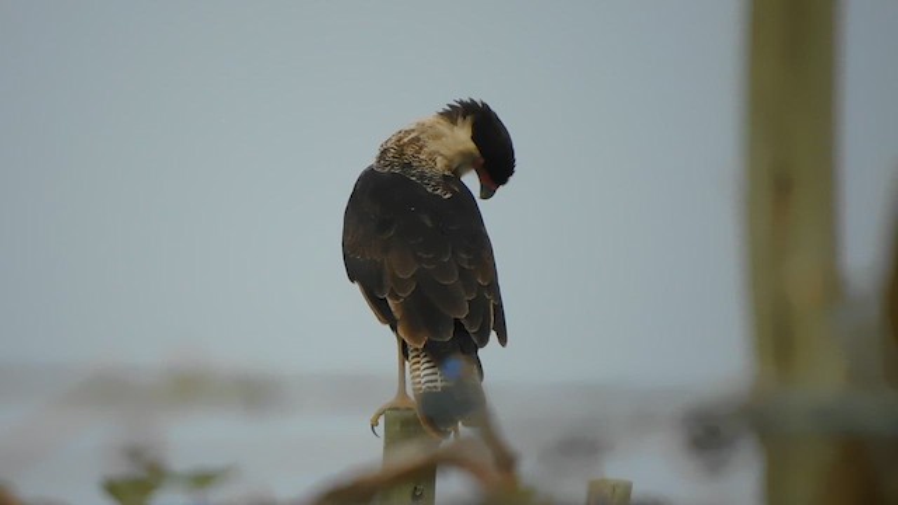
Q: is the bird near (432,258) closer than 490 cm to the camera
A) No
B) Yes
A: B) Yes
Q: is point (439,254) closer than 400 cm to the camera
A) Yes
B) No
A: A) Yes
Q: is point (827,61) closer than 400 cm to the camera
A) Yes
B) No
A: A) Yes
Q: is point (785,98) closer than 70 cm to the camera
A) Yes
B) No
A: B) No
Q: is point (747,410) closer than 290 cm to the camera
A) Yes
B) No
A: A) Yes
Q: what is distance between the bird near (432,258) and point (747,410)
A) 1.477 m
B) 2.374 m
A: A) 1.477 m
